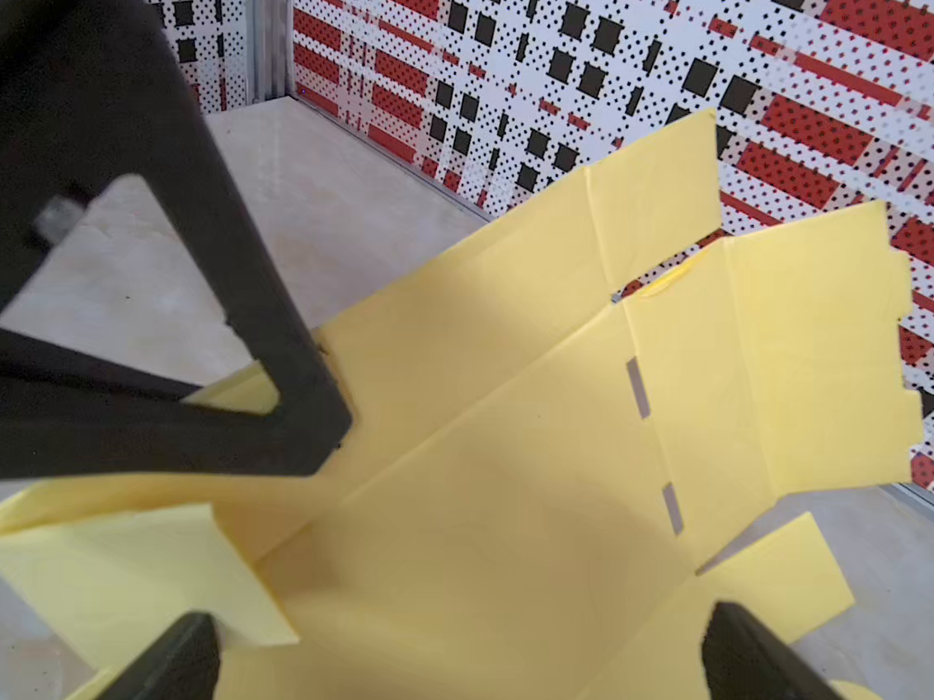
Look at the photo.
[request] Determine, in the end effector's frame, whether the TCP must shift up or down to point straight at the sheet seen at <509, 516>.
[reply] down
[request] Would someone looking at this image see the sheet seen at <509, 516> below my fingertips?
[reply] no
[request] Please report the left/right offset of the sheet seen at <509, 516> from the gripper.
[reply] 16 millimetres to the right
